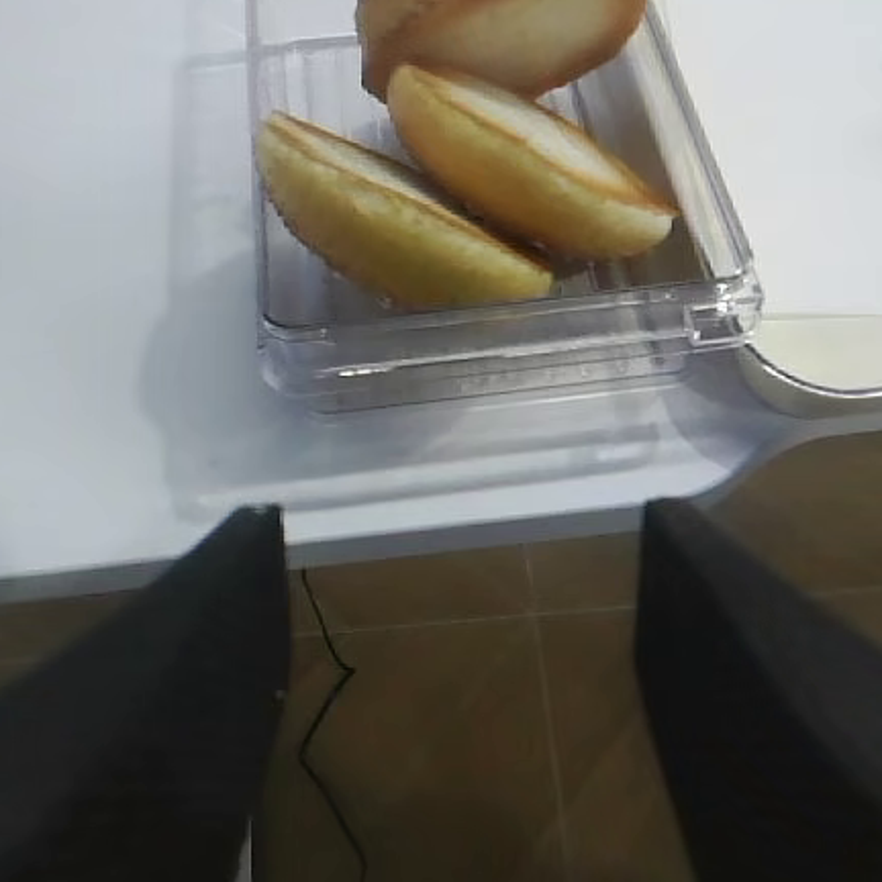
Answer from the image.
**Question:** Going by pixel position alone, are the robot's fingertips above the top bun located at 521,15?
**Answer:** No.

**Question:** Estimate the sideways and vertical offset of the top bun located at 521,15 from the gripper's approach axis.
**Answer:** Right by 2.2 cm and up by 6.3 cm.

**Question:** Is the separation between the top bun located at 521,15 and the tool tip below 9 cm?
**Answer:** No.

